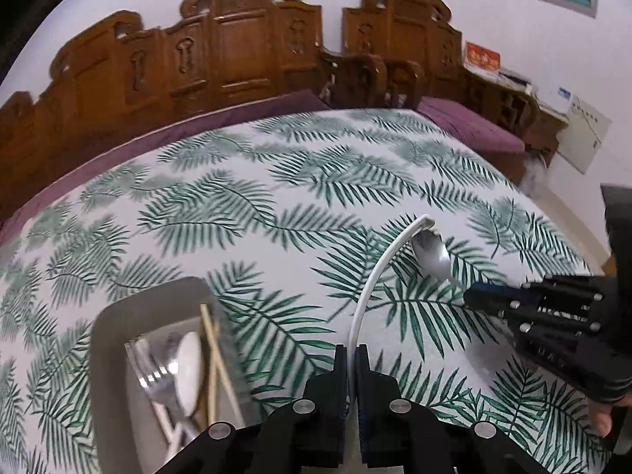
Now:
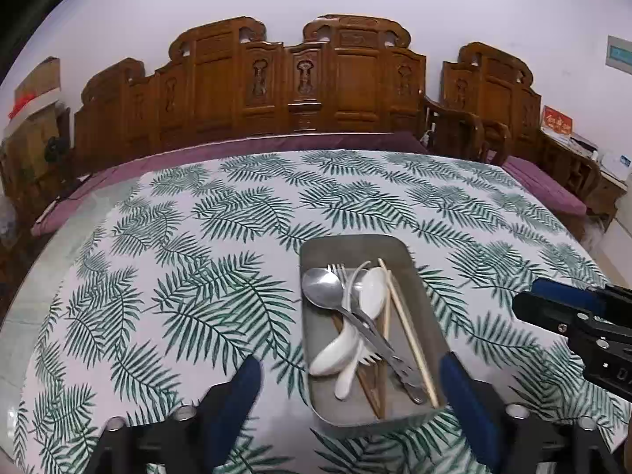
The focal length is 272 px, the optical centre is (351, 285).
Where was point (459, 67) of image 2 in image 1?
[361, 12]
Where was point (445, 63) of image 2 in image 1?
[344, 10]
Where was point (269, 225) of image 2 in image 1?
[102, 272]
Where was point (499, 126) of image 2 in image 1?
[408, 64]
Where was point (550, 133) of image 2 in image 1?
[474, 69]
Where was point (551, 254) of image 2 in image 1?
[487, 218]
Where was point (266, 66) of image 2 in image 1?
[144, 56]
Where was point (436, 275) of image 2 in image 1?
[293, 305]
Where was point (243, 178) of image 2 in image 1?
[94, 206]
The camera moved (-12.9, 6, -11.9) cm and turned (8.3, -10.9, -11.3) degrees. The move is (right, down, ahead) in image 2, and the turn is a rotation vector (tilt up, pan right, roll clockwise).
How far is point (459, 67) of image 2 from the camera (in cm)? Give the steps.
Same point in image 1: (361, 12)
Lens distortion: too large to triangulate
Depth: about 101.4 cm
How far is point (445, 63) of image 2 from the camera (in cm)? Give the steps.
Same point in image 1: (344, 10)
Lens distortion: too large to triangulate
Depth: about 100.6 cm
